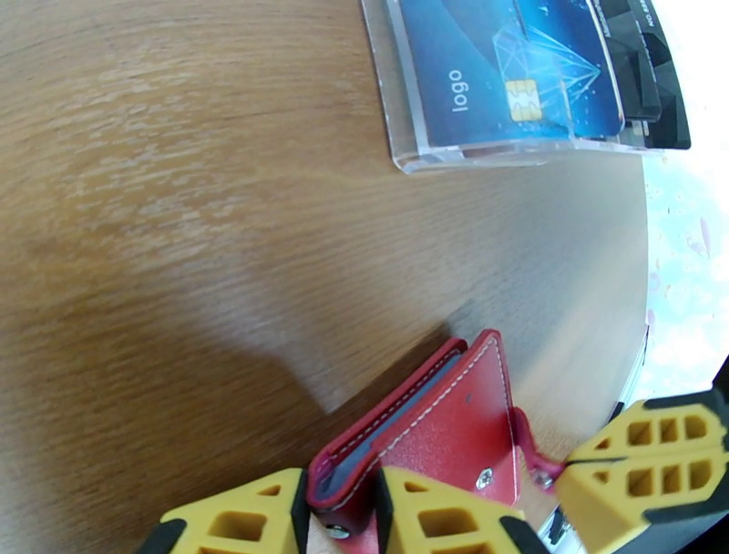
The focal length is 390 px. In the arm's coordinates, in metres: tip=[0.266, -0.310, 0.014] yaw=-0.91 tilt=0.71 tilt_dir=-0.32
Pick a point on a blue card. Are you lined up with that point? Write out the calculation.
Blue card: at (505, 70)
Going straight down, the gripper lands at: (356, 475)
Gap right in the picture ~ 0.027 m
Gap up in the picture ~ 0.102 m
Picture right, in the arm's axes = (cos(yaw), sin(yaw)) = (cos(-0.91), sin(-0.91)) = (0.614, -0.790)
Picture up, in the arm's axes = (-sin(yaw), cos(yaw)) = (0.790, 0.614)
Move = gap right * picture right + gap up * picture up = 0.027 * (0.614, -0.790) + 0.102 * (0.790, 0.614) = (0.097, 0.041) m
Target = tip + move = (0.266, -0.310) + (0.097, 0.041) = (0.363, -0.269) m
Distance to move = sqrt(0.097**2 + 0.041**2) = 0.105 m
Lined up (within 0.02 m)? 0.105 >= 0.02, so no
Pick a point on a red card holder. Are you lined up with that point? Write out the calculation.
Red card holder: at (444, 425)
Going straight down, the gripper lands at: (356, 475)
Gap right in the picture ~ 0.028 m
Gap up in the picture ~ 0.008 m
Picture right, in the arm's axes = (cos(yaw), sin(yaw)) = (cos(-0.91), sin(-0.91)) = (0.614, -0.790)
Picture up, in the arm's axes = (-sin(yaw), cos(yaw)) = (0.790, 0.614)
Move = gap right * picture right + gap up * picture up = 0.028 * (0.614, -0.790) + 0.008 * (0.790, 0.614) = (0.024, -0.017) m
Target = tip + move = (0.266, -0.310) + (0.024, -0.017) = (0.290, -0.327) m
Distance to move = sqrt(0.024**2 + (-0.017)**2) = 0.029 m
Lined up (within 0.02 m)? 0.029 >= 0.02, so no
